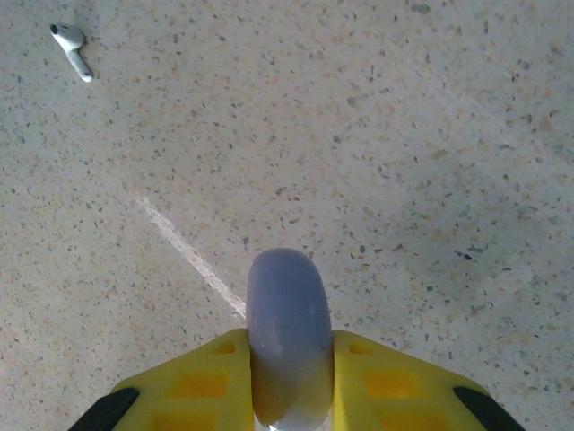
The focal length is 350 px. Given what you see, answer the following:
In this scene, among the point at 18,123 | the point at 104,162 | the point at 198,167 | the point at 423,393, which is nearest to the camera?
the point at 423,393

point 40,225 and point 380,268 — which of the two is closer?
point 380,268

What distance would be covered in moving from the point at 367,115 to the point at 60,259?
0.703 feet

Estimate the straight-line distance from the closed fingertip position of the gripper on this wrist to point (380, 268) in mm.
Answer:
78

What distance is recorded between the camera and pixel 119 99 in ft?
0.655

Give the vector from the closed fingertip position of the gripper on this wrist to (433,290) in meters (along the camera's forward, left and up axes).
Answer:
(0.058, -0.061, 0.004)

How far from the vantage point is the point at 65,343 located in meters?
0.239

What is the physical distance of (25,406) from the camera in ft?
0.858

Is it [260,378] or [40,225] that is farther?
[40,225]

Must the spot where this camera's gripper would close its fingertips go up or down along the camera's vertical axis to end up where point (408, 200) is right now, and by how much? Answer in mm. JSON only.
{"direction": "up", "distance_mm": 43}

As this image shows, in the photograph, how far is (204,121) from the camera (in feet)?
0.596

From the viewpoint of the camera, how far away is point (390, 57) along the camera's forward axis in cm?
14.7

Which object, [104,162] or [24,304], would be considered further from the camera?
[24,304]

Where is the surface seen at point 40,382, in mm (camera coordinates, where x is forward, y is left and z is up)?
(253, 180, -118)

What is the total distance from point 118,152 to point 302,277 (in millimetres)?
164

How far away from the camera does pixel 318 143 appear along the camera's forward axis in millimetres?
162

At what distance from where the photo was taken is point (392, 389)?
0.071 metres

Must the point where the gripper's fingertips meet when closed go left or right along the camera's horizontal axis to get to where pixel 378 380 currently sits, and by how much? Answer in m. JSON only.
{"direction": "right", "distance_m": 0.017}

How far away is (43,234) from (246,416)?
0.774 feet

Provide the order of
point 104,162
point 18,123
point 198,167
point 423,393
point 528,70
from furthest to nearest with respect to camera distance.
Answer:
point 18,123 → point 104,162 → point 198,167 → point 528,70 → point 423,393

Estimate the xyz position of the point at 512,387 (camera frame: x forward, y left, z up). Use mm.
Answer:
(144, -93, -70)

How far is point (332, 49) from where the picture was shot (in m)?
0.155

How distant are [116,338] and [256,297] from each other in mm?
178

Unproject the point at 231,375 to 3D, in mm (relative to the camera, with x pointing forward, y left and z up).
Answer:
(68, 11, -30)

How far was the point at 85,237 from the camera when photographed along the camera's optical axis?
8.70 inches

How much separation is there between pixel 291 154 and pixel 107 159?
4.59 inches

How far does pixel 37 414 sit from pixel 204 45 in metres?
0.285
